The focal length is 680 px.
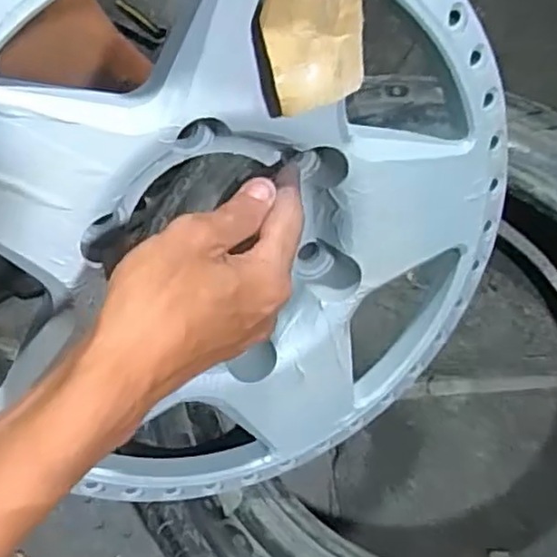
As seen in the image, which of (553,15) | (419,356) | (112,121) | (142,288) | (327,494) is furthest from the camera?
(553,15)

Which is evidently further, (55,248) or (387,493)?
(387,493)

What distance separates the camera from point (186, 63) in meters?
0.33

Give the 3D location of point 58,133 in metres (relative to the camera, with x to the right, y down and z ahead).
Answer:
(-0.106, -0.070, 0.318)

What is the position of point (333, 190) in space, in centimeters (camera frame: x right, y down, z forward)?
(3.1, -5.0, 39.7)

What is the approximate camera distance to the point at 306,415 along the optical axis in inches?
17.91

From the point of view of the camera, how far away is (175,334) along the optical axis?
0.28 meters

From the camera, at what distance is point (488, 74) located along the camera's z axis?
41.2cm

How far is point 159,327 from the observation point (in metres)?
0.28

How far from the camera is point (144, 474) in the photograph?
1.469ft

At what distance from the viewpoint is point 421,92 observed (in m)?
0.64

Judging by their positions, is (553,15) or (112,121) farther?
(553,15)

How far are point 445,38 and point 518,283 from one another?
41.9cm

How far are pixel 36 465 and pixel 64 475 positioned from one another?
0.01 metres

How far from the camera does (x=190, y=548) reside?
0.48m

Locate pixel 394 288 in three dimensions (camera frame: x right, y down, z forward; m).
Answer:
(0.118, 0.010, 0.724)

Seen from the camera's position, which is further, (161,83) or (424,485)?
(424,485)

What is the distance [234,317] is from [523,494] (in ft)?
1.55

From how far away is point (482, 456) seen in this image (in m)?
0.68

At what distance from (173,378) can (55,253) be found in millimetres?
103

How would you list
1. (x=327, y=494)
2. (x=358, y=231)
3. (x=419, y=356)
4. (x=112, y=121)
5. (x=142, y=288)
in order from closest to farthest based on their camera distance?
(x=142, y=288), (x=112, y=121), (x=358, y=231), (x=419, y=356), (x=327, y=494)

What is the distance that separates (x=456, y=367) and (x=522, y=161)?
0.692 feet

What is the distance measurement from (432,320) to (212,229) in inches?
8.62
